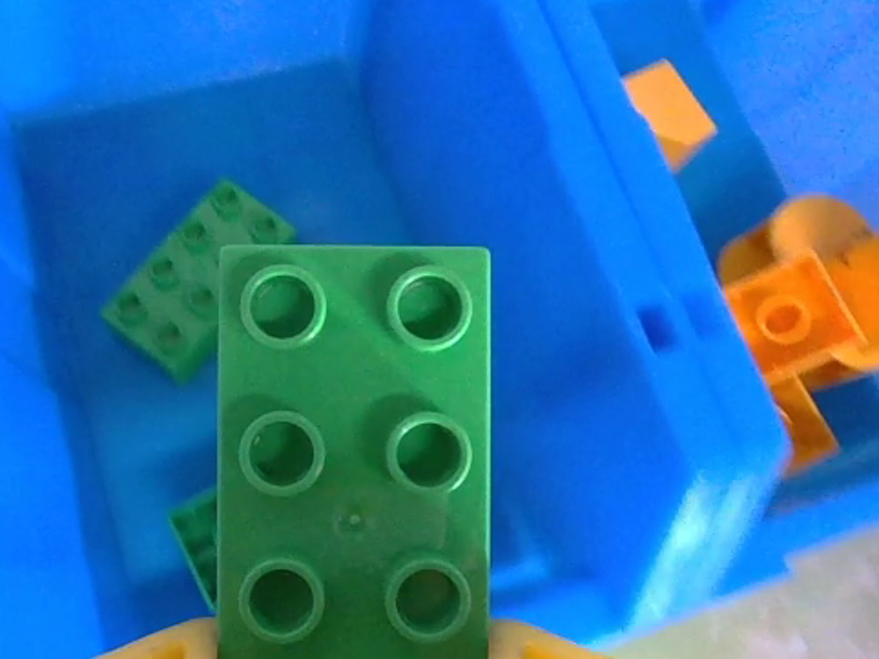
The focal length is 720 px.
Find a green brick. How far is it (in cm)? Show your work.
Position in the image: (352, 356)
Endpoints: (219, 520), (487, 520)
Apparent span = 487 - 219 = 268 px
Real span ~ 3.0 cm
Distance = focal length * real span / apparent span = 720 * 3.0 / 268 = 8.1 cm
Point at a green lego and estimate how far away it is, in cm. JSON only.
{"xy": [194, 521], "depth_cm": 21.3}
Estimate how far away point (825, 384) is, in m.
0.258
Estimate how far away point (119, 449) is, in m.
0.237
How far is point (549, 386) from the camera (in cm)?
18.9
